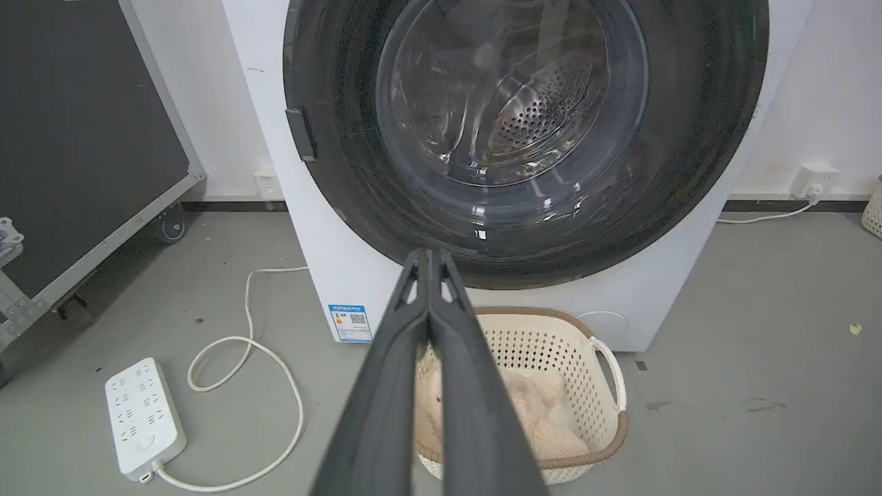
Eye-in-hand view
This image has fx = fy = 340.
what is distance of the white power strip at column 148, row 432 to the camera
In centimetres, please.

56.3

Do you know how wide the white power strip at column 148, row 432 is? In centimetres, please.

11.2

